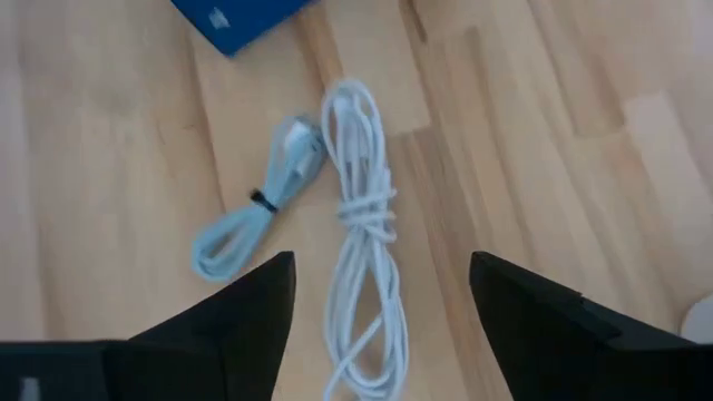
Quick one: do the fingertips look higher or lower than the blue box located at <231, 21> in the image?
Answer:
lower
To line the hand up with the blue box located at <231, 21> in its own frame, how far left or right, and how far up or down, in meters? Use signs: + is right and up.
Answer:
(-0.080, 0.080)
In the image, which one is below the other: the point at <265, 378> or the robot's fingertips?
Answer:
the point at <265, 378>
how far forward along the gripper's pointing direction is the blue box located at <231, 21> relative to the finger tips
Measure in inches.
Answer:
5.3
